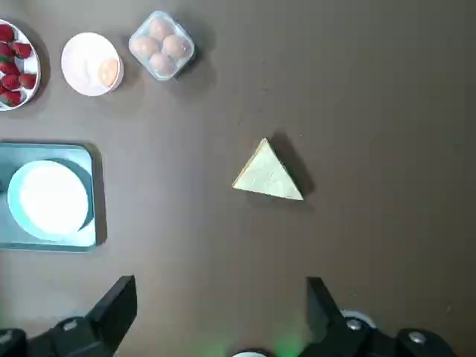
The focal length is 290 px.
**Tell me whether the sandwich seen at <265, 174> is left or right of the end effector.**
The sandwich seen at <265, 174> is positioned to the gripper's right.

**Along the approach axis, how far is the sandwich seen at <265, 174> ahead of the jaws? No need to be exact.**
The fingertips would draw even with the sandwich seen at <265, 174> after a forward move of 0.43 m.

